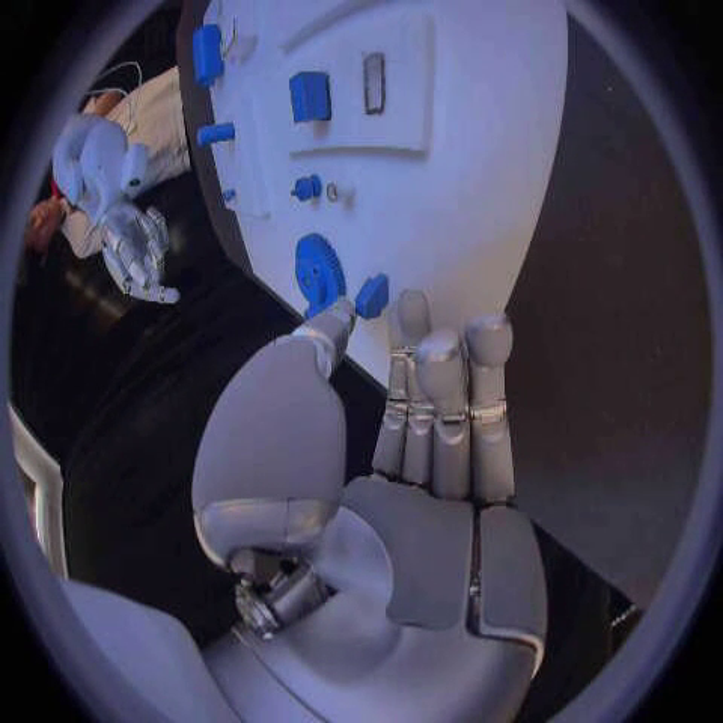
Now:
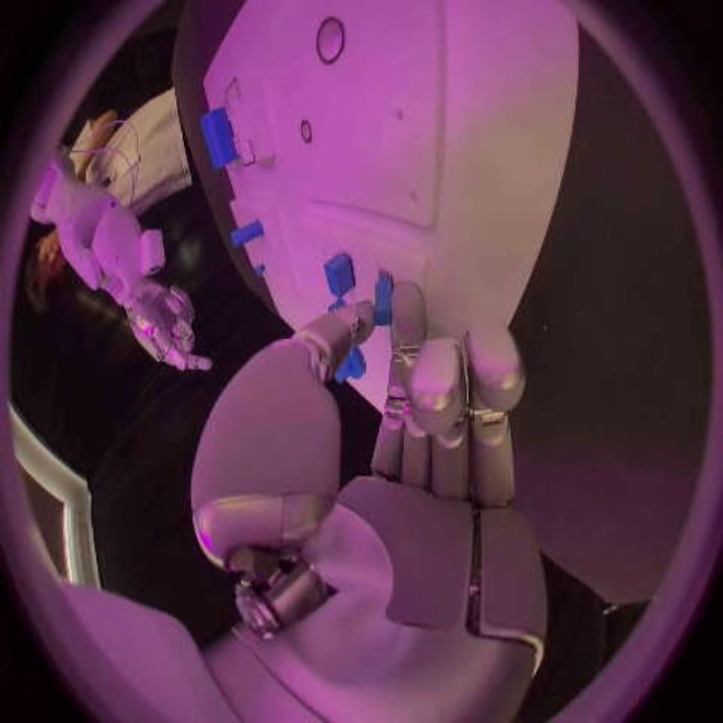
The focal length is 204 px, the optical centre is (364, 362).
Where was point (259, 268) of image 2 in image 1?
[229, 195]
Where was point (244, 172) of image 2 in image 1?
[227, 86]
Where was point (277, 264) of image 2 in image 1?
[248, 178]
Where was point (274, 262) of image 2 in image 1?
[245, 178]
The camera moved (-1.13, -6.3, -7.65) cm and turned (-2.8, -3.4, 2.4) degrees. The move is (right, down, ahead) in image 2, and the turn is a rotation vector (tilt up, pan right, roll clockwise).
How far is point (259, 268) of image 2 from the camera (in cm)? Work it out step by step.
In image 1: (229, 195)
Lens distortion: too large to triangulate
Estimated depth: about 27.4 cm
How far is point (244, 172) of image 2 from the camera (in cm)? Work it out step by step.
In image 1: (227, 86)
Lens distortion: too large to triangulate
Estimated depth: about 18.9 cm
